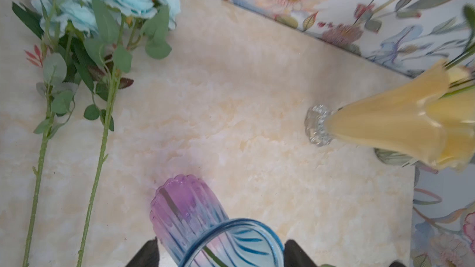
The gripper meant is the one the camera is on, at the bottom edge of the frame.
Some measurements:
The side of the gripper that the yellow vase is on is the right.
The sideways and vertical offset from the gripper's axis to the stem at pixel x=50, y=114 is 22 centimeters to the left and 0 centimeters up.
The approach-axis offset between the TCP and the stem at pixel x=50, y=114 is 17 centimeters.
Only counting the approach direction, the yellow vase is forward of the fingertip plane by 19 centimeters.
